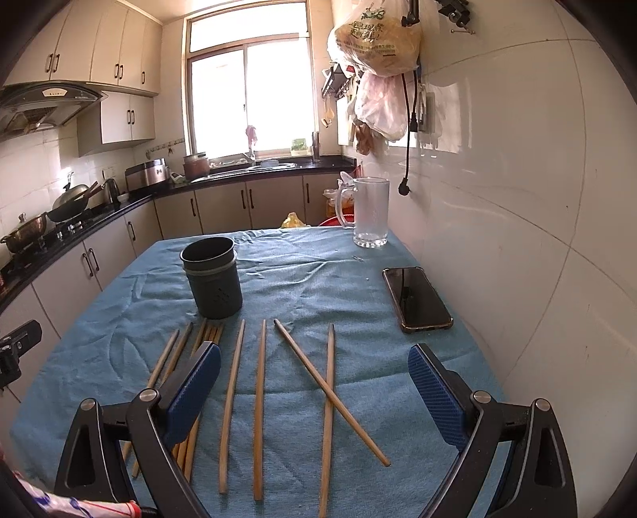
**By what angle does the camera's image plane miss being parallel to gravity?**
27°

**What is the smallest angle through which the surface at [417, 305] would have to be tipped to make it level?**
4°

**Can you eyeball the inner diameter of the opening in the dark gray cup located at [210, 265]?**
7.1 cm

